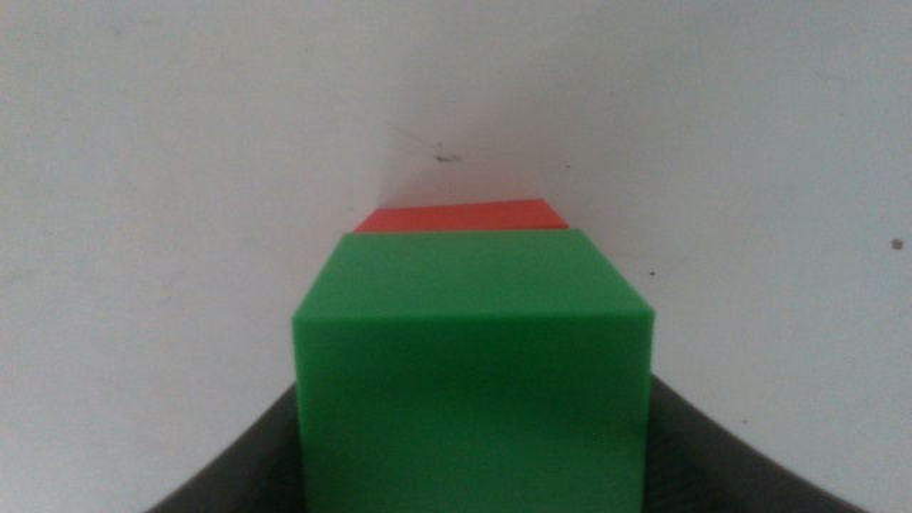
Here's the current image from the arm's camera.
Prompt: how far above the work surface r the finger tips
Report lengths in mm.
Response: 72

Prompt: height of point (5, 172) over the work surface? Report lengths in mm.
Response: 0

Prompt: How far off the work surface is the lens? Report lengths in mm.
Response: 182

